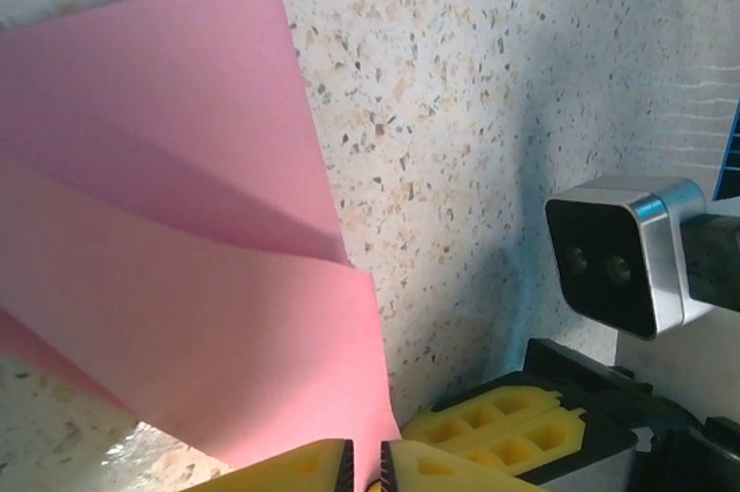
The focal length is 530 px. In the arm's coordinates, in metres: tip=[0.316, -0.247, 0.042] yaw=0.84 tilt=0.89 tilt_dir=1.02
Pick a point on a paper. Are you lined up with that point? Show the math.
Paper: at (171, 219)
Going straight down, the gripper lands at: (274, 412)
Error right in the picture ≈ -0.014 m
Error up in the picture ≈ 0.043 m
Picture right, in the arm's axes = (cos(yaw), sin(yaw)) = (cos(0.84), sin(0.84)) = (0.667, 0.745)
Picture up, in the arm's axes = (-sin(yaw), cos(yaw)) = (-0.745, 0.667)
Move = error right · picture right + error up · picture up = -0.014 · (0.667, 0.745) + 0.043 · (-0.745, 0.667) = (-0.041, 0.018) m
New position = tip + move = (0.316, -0.247) + (-0.041, 0.018) = (0.275, -0.229) m
Distance to move = √((-0.041)² + 0.018²) = 0.045 m
Lined up (within 0.02 m)? 0.045 ≥ 0.02, so no
